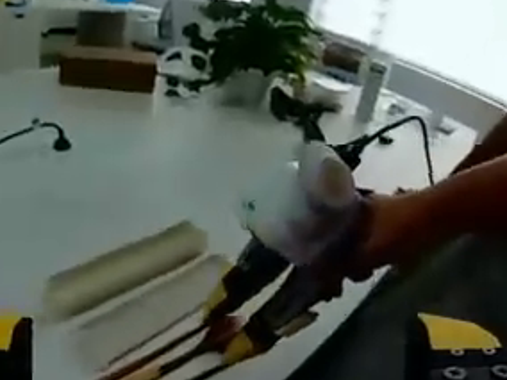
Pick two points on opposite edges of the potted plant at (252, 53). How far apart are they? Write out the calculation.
Actual span: about 32.2 cm
Opposite edges: (247, 4), (258, 104)
Span in pixels = sqrt((258 - 247)^2 + (104 - 4)^2) = 101 px
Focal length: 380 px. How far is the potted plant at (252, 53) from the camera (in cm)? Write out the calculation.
Depth = focal length * actual span / span in pixels = 380 * 32.2 / 101 = 121.1 cm
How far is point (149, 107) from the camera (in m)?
1.018
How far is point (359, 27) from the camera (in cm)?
267.9
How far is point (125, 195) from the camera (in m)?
0.618
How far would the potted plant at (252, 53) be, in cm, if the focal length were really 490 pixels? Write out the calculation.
Depth = focal length * actual span / span in pixels = 490 * 32.2 / 101 = 156.2 cm
